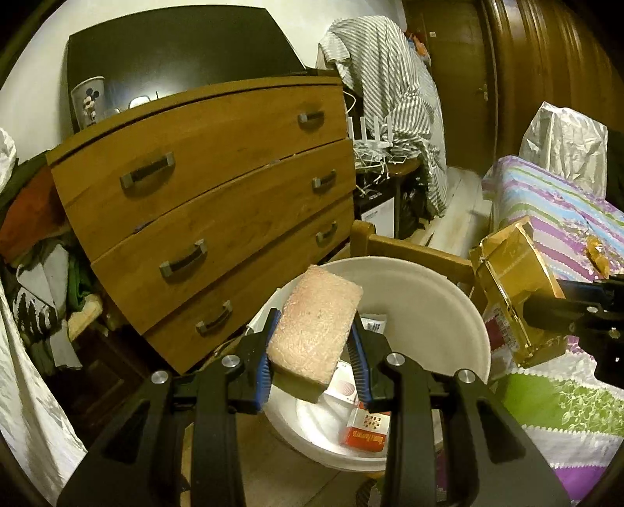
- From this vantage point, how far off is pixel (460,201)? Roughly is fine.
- It's 150 cm away.
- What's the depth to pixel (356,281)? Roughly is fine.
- Depth: 32 cm.
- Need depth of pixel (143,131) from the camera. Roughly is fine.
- Close to 28 cm.
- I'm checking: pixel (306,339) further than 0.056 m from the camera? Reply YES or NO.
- YES
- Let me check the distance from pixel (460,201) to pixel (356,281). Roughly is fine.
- Best guess: 163 cm.
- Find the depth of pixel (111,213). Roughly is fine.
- Its depth is about 28 cm.
